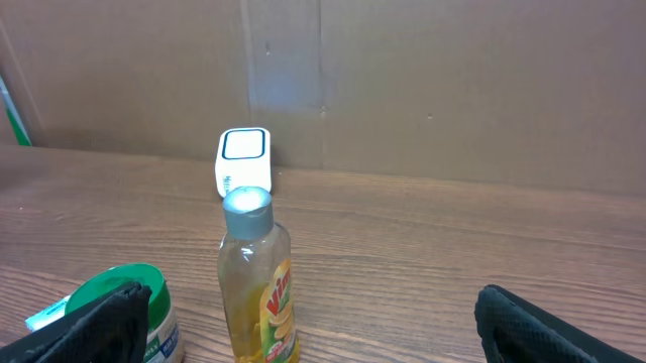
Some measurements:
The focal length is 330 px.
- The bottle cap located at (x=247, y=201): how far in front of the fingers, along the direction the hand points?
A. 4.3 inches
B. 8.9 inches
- A
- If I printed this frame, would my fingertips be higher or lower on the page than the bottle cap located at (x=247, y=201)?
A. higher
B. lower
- B
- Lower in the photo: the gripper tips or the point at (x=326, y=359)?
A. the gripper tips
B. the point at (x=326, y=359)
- B
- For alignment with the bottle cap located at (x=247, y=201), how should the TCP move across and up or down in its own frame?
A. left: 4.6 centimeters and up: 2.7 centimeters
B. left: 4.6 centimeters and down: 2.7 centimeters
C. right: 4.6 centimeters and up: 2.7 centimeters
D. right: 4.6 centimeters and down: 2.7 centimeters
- B
